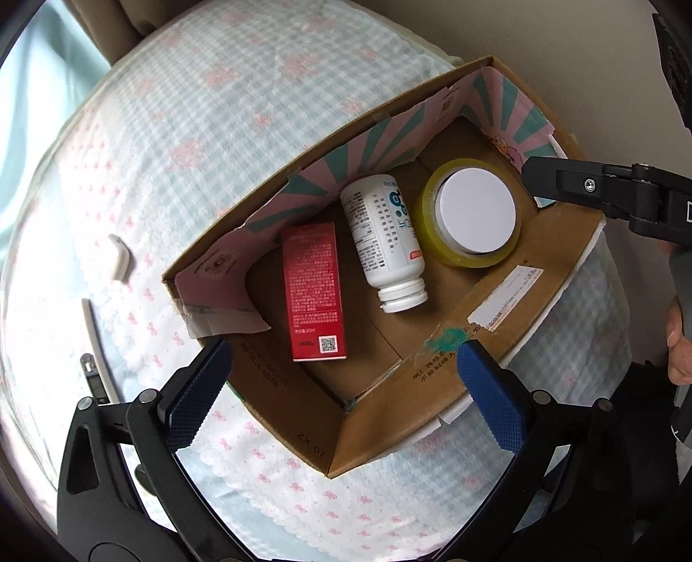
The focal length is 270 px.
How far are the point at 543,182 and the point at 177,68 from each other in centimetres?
46.2

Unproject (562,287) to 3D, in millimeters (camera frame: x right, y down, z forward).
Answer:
(148, 15, 139)

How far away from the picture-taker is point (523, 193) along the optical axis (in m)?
0.233

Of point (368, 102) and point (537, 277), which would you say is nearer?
point (537, 277)

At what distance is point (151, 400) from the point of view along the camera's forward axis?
6.0 cm

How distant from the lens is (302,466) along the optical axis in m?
0.226

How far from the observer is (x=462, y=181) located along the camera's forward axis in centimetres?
18.8

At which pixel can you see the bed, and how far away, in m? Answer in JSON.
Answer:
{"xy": [194, 129], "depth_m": 0.248}

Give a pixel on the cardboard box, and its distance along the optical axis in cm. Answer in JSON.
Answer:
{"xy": [510, 328], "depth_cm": 14.7}

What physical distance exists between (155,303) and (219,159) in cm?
17.2

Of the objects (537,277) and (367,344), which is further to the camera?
(367,344)

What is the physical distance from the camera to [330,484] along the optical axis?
8.71 inches

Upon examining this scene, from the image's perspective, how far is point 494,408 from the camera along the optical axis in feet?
0.238

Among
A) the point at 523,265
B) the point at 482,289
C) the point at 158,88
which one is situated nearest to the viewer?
the point at 523,265

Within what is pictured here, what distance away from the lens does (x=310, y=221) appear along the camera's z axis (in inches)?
9.21

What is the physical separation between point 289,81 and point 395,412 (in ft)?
1.134

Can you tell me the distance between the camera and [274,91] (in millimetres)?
253

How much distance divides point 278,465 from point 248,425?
60 millimetres

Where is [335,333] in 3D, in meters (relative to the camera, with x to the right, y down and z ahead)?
(-0.008, 0.050, 0.194)
